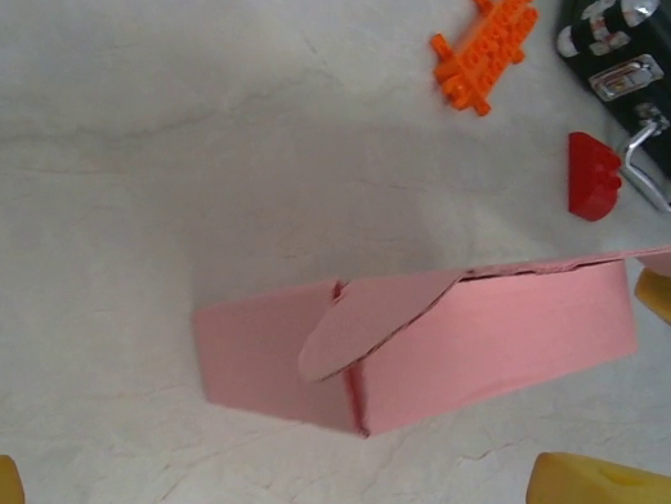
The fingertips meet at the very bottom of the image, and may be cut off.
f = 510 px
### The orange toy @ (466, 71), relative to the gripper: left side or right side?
right

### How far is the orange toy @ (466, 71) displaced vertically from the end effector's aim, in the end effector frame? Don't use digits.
up: six centimetres

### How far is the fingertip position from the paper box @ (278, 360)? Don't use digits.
seven centimetres

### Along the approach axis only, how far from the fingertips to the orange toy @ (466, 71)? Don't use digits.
twenty-six centimetres

